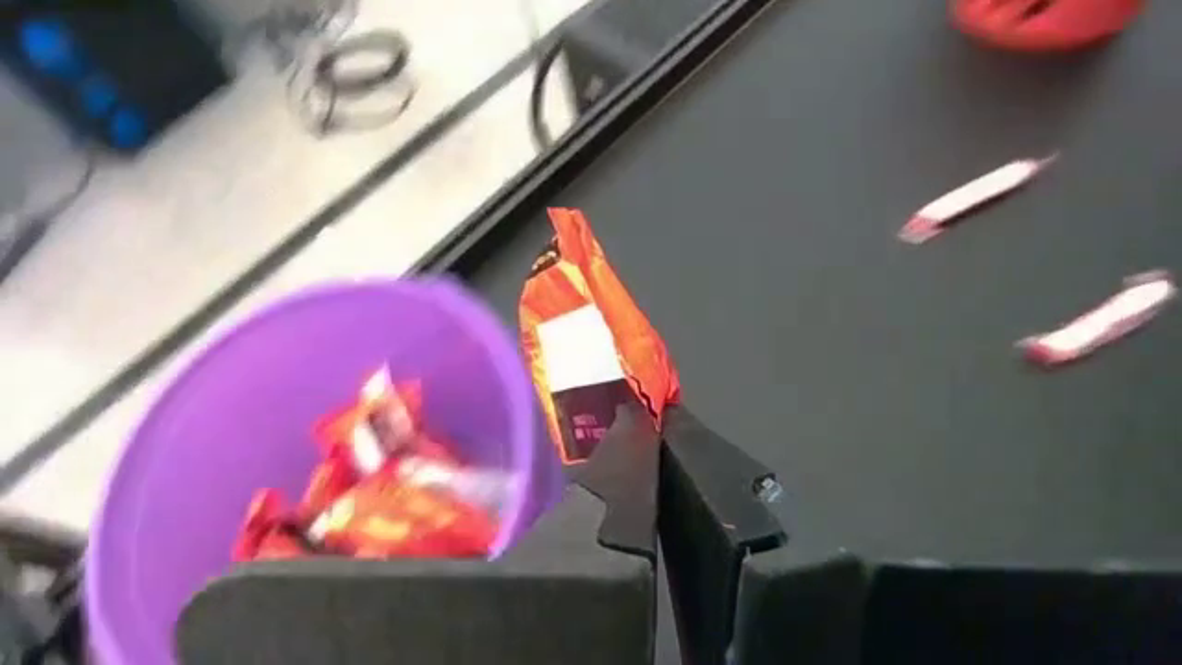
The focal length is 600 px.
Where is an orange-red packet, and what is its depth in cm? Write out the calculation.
Position in the image: (593, 344)
Opposite edges: (524, 353), (634, 304)
Apparent size = sqrt((634 - 524)^2 + (353 - 304)^2) = 120 px
Real size ≈ 2.4 cm
Depth = focal length * real size / apparent size = 600 * 2.4 / 120 = 12.0 cm
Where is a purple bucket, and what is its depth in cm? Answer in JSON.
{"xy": [218, 444], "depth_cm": 22.9}
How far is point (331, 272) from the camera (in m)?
1.495
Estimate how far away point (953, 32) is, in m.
0.420
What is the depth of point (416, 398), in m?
0.269
